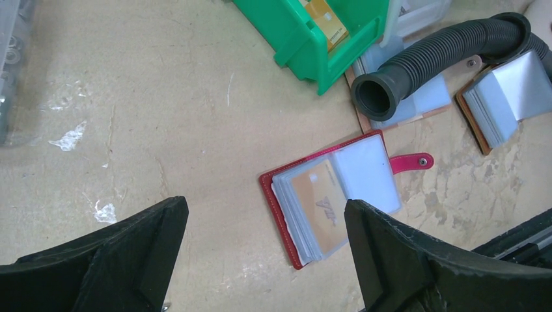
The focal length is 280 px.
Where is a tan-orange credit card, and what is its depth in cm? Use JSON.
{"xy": [323, 201], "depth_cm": 29.4}
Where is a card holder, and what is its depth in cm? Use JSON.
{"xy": [414, 162], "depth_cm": 33.8}
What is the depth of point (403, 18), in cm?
32.2
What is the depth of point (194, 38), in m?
0.279
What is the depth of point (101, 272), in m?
0.077
